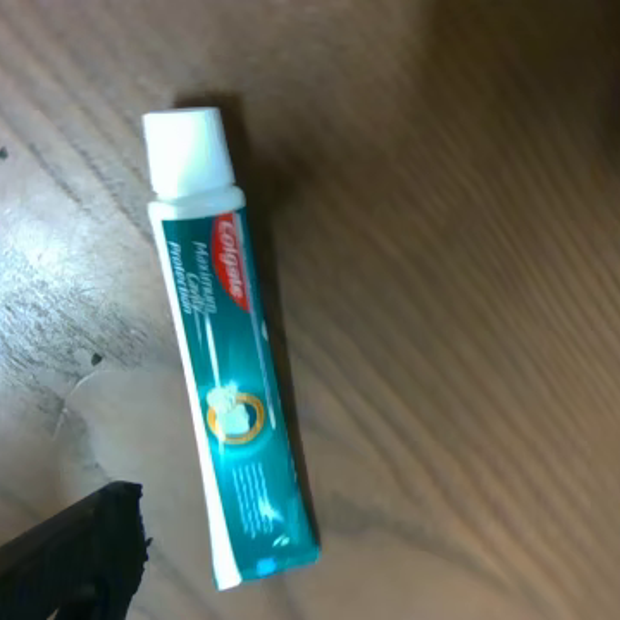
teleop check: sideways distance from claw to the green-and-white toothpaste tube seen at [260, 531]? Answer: 0.034 meters to the left.
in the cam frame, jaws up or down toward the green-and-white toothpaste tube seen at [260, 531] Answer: Down.
